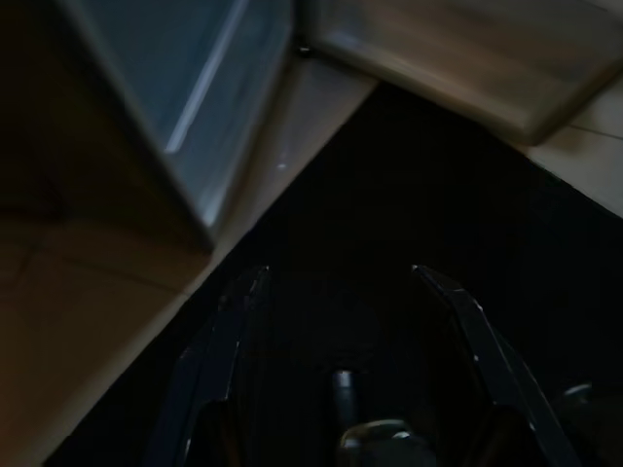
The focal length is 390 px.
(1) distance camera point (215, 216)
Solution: approximately 63.5 centimeters
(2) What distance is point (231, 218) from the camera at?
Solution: approximately 71.5 centimeters
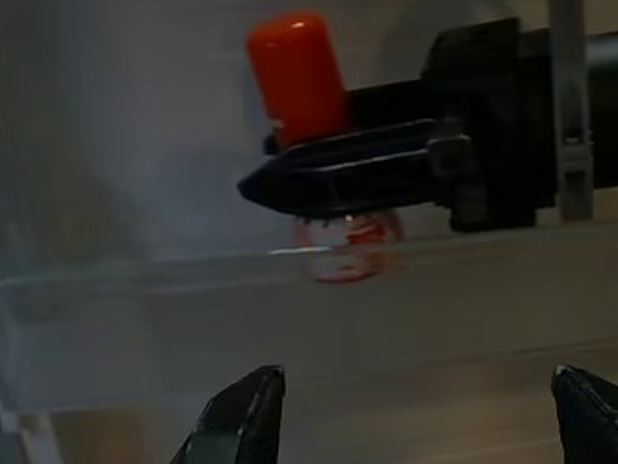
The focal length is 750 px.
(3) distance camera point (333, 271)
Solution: approximately 26.6 centimeters
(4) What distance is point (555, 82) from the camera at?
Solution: approximately 21.1 centimeters
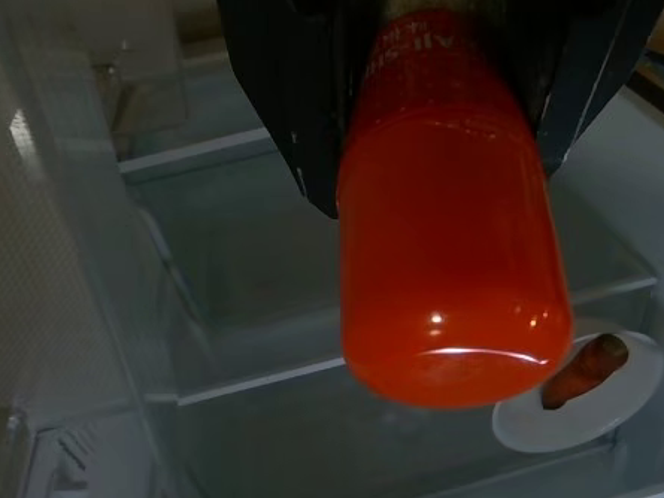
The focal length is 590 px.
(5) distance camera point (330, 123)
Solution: approximately 7.5 centimeters
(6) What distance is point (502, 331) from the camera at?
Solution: approximately 5.9 centimeters
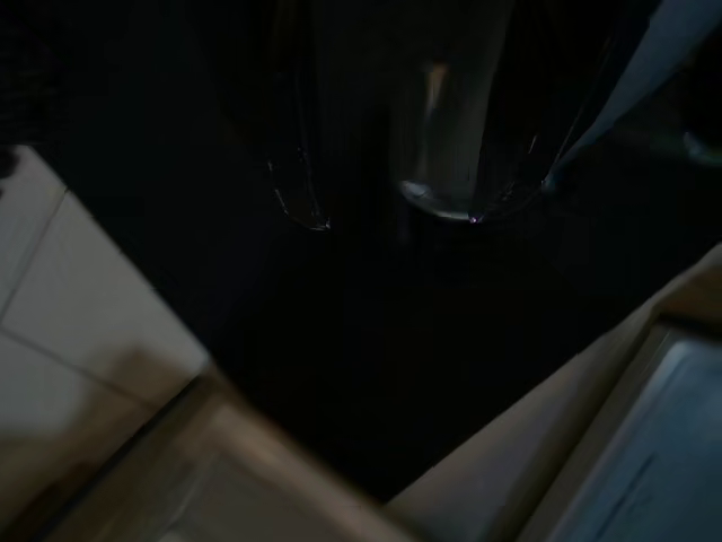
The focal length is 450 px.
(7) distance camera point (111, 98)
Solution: approximately 60.8 centimeters
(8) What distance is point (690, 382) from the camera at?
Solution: approximately 56.5 centimeters
